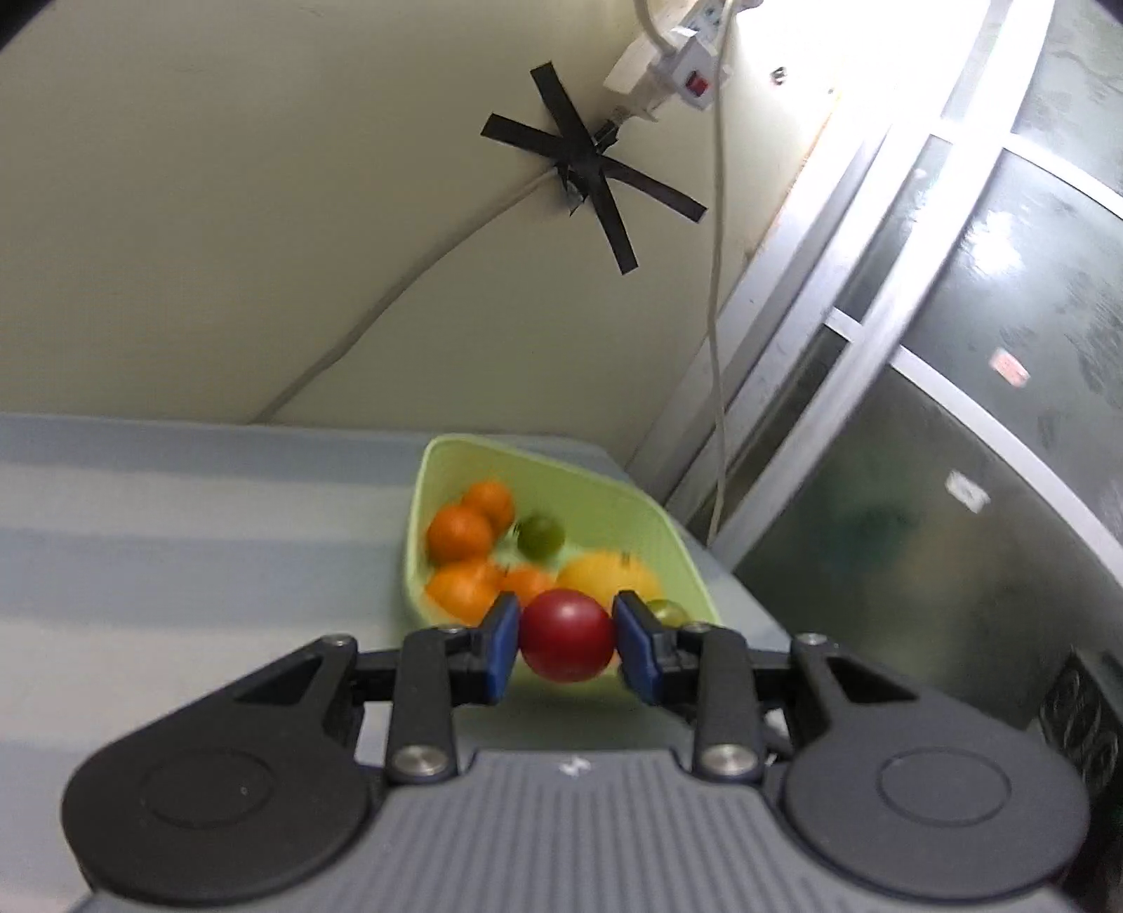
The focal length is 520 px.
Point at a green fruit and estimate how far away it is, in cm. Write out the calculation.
Position in the image: (540, 535)
Endpoints: (521, 519), (556, 553)
Size in the image = √((556 − 521)² + (553 − 519)²) = 49 px
Real size ≈ 3.2 cm
Depth = focal length × real size ÷ size in the image = 520 × 3.2 ÷ 49 = 34.0 cm
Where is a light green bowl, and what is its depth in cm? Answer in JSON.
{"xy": [632, 512], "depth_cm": 37.7}
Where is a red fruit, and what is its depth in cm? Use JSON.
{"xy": [567, 635], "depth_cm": 13.5}
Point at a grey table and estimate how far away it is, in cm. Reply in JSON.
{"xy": [175, 527], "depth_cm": 22.5}
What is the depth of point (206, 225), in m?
0.237
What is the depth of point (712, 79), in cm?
28.0
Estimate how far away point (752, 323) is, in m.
0.526
